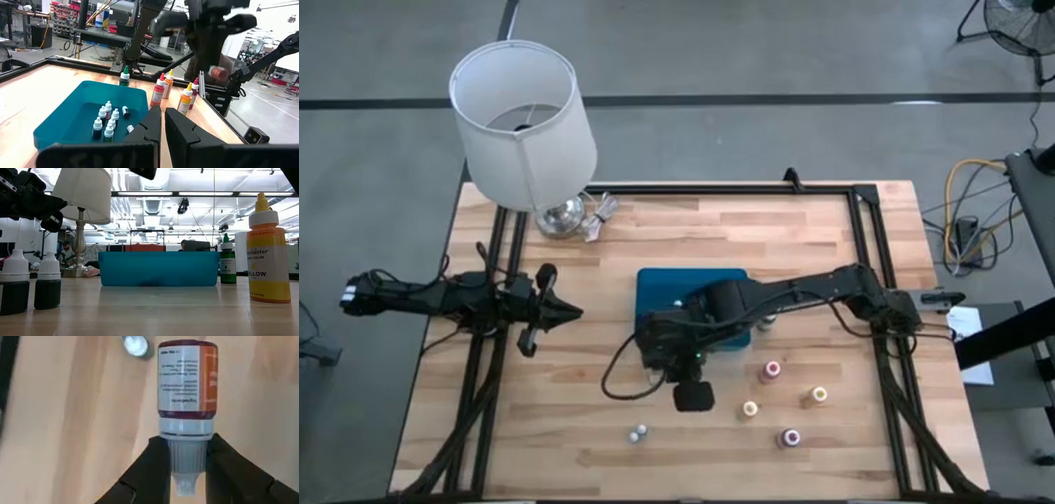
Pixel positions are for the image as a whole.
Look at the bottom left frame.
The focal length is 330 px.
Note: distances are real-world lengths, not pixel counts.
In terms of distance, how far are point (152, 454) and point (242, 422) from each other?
0.696 feet

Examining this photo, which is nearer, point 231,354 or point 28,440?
point 231,354

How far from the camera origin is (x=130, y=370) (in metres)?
0.313

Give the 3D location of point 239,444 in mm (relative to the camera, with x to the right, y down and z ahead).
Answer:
(78, 21, 290)

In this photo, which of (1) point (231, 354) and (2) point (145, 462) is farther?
(1) point (231, 354)

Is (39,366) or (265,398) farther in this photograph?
(39,366)

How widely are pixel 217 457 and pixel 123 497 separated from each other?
0.104 feet

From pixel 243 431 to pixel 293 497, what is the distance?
22.8 centimetres

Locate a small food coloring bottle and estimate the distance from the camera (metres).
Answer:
[186,379], 0.102 metres

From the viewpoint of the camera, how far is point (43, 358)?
0.335 metres

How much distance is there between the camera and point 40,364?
33.6 centimetres

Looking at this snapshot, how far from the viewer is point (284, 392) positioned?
281mm

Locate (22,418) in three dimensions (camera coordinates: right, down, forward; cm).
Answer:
(-12.7, -0.2, 34.1)

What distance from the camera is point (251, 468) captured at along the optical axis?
82 millimetres

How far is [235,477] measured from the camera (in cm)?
7.8

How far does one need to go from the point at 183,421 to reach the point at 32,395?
269mm

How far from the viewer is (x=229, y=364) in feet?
0.956

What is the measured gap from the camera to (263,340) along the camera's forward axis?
284mm
